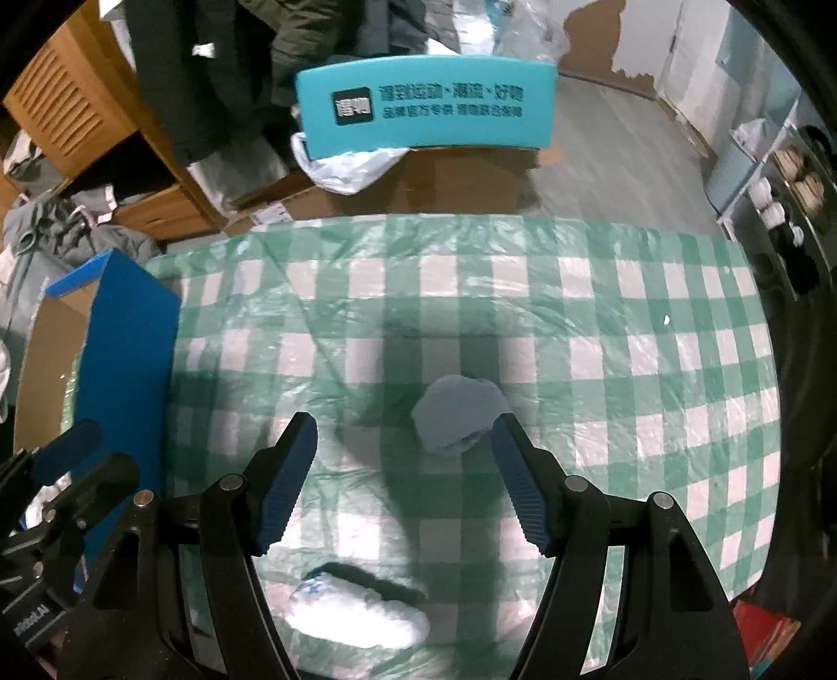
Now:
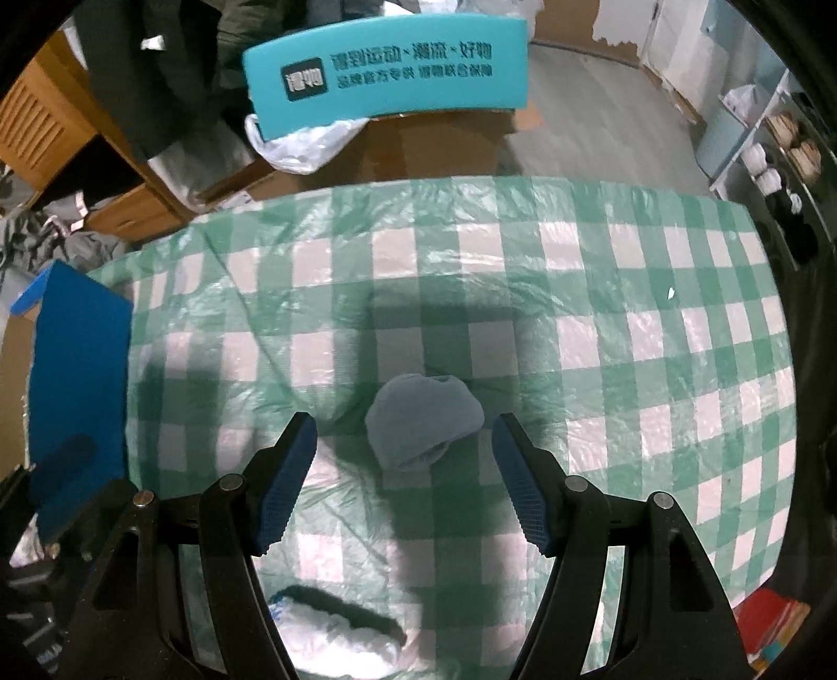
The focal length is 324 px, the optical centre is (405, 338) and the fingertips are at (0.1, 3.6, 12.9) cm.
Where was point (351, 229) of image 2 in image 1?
[402, 252]
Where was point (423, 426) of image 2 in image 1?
[464, 418]
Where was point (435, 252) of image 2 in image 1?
[473, 277]
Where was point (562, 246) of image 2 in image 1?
[577, 278]
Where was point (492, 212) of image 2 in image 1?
[521, 247]
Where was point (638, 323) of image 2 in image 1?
[637, 344]
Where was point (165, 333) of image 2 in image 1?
[222, 329]
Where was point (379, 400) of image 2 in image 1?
[428, 396]
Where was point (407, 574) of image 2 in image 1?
[436, 551]
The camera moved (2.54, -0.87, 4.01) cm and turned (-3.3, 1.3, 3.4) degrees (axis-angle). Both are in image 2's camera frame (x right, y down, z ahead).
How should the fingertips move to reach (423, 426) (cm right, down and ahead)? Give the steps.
Match in image 1: (464, 418)
Lens distortion: small
Without the rotation = (464, 418) rotated by (3.3, -1.3, -3.4) degrees = (460, 395)
Shift in x = 460 - 423 = 37 px
Pixels from centre = 460 - 405 = 55 px
Depth = (focal length · move right - pixels from centre · move ahead) / shift = (324 · 2.54 - 55 · 4.01) / 37 = (822.96 - 220.55) / 37 = 602.41 / 37 = 16.3 cm
Right of the camera ≈ 1.0 cm
Down from the camera ≈ 4.6 cm
From the fingertips = (right, down, depth) - fingertips = (1.0, 4.6, 16.3) - (0.1, 3.6, 12.9) = (0.9, 1.0, 3.4) cm
Between the fingers? no
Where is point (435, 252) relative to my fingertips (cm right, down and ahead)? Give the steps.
Match in image 1: (473, 277)
Lens distortion: small
Without the rotation = (473, 277) rotated by (3.3, -1.3, -3.4) degrees = (462, 254)
Shift in x = 462 - 435 = 27 px
Pixels from centre = 462 - 405 = 57 px
Depth = (focal length · move right - pixels from centre · move ahead) / shift = (324 · 2.54 - 57 · 4.01) / 27 = (822.96 - 228.57) / 27 = 594.39 / 27 = 22.0 cm
Right of the camera ≈ 2.1 cm
Down from the camera ≈ -6.0 cm
From the fingertips = (right, down, depth) - fingertips = (2.1, -6.0, 22.0) - (0.1, 3.6, 12.9) = (2.0, -9.6, 9.1) cm
Between the fingers? no
